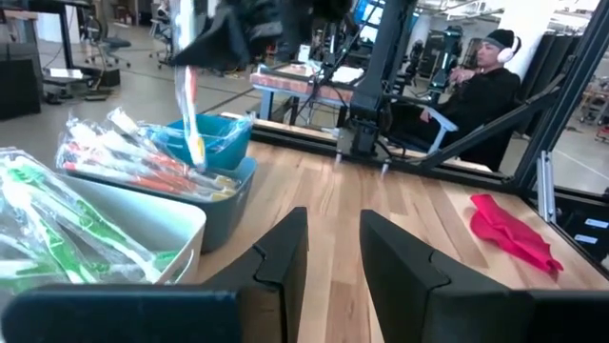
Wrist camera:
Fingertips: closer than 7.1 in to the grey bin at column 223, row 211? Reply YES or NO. NO
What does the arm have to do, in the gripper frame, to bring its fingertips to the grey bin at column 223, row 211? left 4.0 in, then down 3.8 in, then forward 8.1 in
